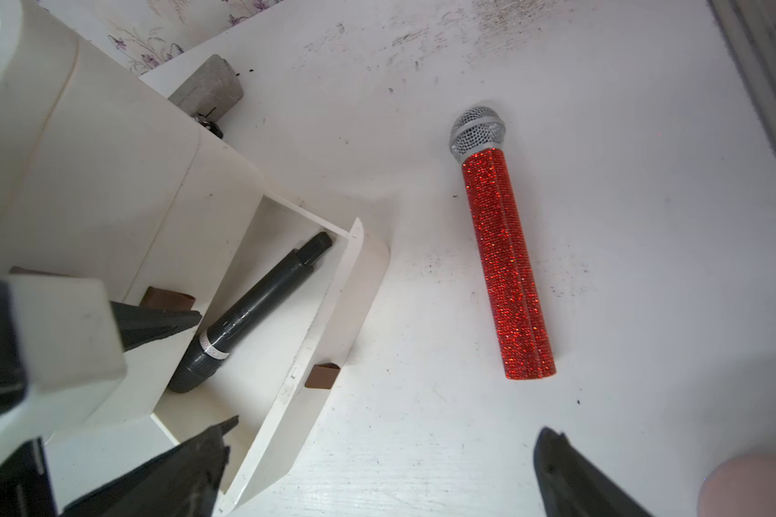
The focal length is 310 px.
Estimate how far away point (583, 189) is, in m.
0.281
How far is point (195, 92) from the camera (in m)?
0.451
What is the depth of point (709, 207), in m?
0.248
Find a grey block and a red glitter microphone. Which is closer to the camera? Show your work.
Grey block: at (208, 89), depth ≈ 43.8 cm
Red glitter microphone: at (506, 264), depth ≈ 25.6 cm
Compare the depths: 25.6 < 43.8
Answer: red glitter microphone
